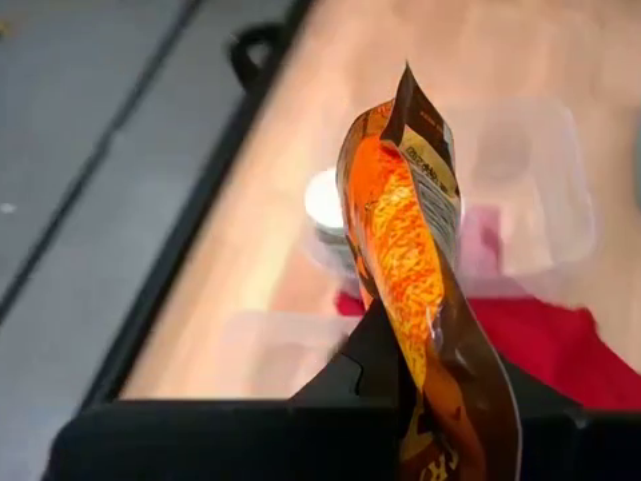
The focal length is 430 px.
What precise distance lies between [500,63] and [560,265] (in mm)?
233

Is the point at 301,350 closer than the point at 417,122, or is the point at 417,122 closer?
the point at 417,122

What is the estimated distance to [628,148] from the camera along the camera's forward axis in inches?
14.39

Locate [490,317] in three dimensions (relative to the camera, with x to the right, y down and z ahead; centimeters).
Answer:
(12.5, 5.6, 30.7)

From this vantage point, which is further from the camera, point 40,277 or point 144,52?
point 144,52

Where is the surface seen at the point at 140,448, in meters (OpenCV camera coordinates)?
(-0.015, 0.017, 0.037)

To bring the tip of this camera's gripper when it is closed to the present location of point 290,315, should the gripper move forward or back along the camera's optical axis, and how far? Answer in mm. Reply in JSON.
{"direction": "forward", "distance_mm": 268}

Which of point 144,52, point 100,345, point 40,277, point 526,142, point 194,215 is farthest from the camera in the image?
point 144,52

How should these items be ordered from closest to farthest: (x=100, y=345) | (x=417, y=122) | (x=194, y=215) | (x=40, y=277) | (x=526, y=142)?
(x=417, y=122) < (x=526, y=142) < (x=194, y=215) < (x=100, y=345) < (x=40, y=277)

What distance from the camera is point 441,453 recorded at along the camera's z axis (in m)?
0.067

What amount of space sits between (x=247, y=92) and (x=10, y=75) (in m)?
2.304

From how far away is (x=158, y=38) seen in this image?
203.4 cm

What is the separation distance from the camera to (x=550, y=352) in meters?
0.285

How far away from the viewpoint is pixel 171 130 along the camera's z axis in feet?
5.703

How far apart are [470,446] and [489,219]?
33.9cm

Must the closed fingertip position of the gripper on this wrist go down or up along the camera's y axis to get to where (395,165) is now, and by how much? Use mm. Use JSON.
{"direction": "up", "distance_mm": 36}

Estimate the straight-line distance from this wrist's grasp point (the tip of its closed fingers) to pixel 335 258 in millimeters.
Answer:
212

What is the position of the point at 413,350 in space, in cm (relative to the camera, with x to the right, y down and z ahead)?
(1.6, 1.8, 7.1)

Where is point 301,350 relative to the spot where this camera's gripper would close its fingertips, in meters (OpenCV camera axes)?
(-0.034, 0.071, 0.251)

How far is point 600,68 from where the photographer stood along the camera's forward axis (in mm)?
410

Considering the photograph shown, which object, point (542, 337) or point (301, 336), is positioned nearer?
point (542, 337)

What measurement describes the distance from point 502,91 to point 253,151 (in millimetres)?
268

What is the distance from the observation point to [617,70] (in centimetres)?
40.4

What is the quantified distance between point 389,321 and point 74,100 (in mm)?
2282

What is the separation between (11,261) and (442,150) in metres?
1.919

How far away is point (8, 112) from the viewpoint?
6.785 ft

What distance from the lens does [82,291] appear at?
148.5 centimetres
